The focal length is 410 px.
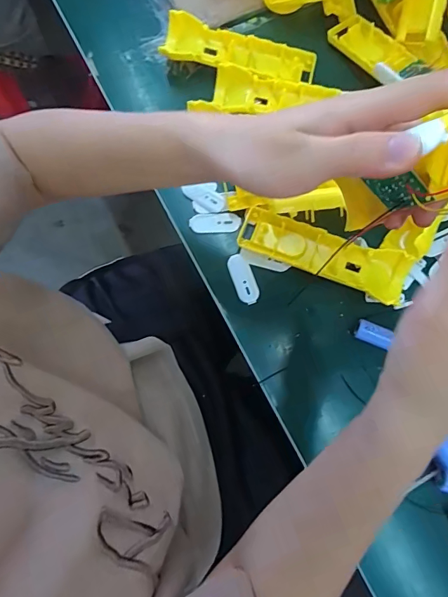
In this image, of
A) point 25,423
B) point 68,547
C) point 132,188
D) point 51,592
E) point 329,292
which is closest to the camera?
point 51,592

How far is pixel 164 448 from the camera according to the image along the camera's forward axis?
1.244 ft

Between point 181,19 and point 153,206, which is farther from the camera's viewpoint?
point 153,206

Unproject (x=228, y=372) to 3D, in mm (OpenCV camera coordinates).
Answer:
(7, 85, 483)

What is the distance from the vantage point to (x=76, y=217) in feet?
4.007

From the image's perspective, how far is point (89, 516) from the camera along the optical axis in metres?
0.250

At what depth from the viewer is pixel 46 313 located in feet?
1.155

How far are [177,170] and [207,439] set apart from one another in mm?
312

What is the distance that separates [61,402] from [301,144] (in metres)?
0.236

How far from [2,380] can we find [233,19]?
0.441 m

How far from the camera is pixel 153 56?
1.482ft

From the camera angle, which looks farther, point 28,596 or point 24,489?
point 24,489

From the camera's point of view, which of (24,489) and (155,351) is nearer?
(24,489)

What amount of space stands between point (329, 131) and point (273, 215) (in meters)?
0.204

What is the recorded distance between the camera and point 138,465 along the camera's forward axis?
1.078ft

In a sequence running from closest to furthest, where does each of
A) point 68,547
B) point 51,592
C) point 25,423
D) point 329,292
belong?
point 51,592 → point 68,547 → point 25,423 → point 329,292

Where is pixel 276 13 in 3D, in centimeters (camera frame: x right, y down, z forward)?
(6.0, -32.7, 44.6)

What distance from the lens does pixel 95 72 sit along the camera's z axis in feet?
1.469

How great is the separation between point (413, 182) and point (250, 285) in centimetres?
21.9

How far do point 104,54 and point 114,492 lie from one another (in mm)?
448

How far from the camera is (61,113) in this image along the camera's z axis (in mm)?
319

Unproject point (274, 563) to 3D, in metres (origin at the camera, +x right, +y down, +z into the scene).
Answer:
(0.033, 0.167, 0.267)

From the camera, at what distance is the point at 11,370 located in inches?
10.48
